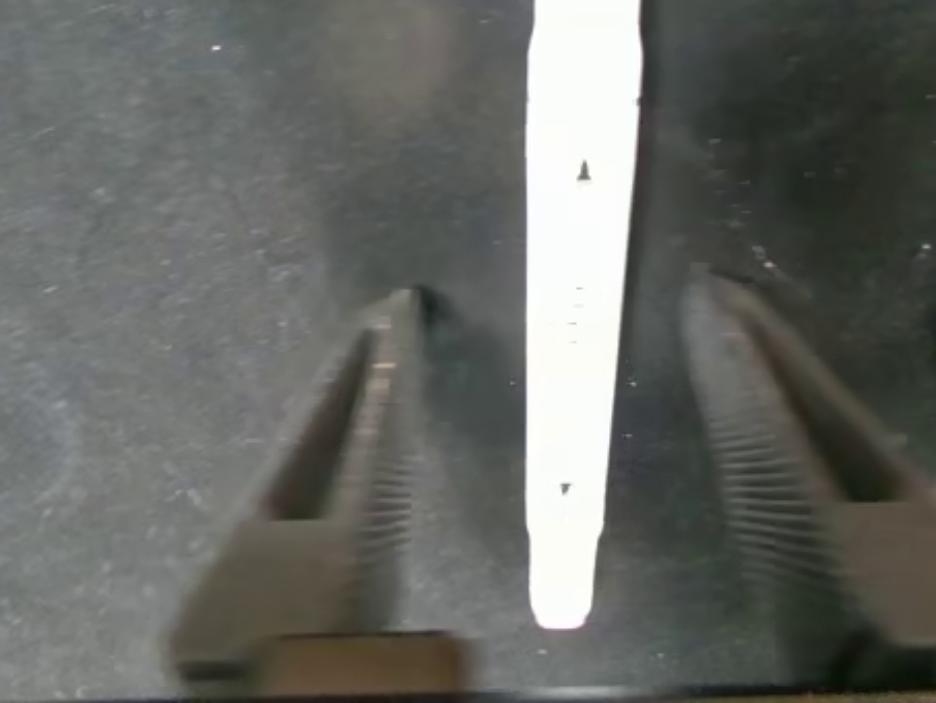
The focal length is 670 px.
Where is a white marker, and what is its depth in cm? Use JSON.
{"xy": [585, 50], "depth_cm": 9.8}
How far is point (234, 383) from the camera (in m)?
0.133
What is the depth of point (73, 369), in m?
0.132
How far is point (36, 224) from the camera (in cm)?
11.8
